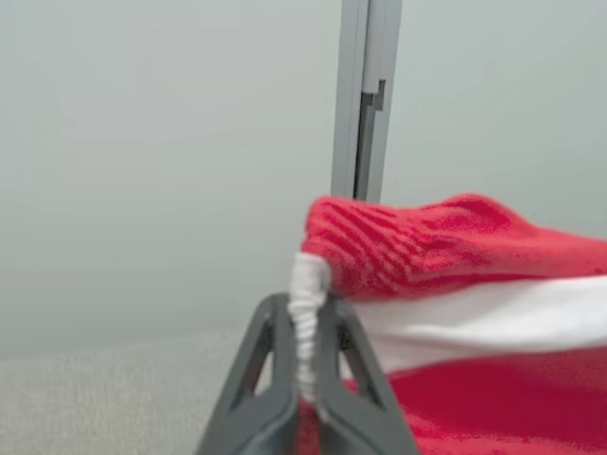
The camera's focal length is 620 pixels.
Where along the depth axis is the point at (540, 102), counting from the camera?
(1) 130.2cm (2) 363.9cm (3) 217.7cm (4) 77.9cm
4
Is it the point at (50, 299) or the point at (591, 197) that's farther from the camera?
(1) the point at (591, 197) (2) the point at (50, 299)
1
Kindly provide the distance between the point at (262, 170) and the point at (540, 102).
(1) 68.1cm (2) 36.3cm
2
Give me the range from the camera to the point at (115, 133).
(1) 63.8cm (2) 34.1cm
1
What depth would a depth sensor at the camera report for the point at (237, 237)?
(1) 71.6cm (2) 26.5cm (3) 43.5cm (4) 117.8cm
1
Say the depth of the point at (126, 406).
(1) 52.9cm (2) 35.4cm (3) 79.0cm
2
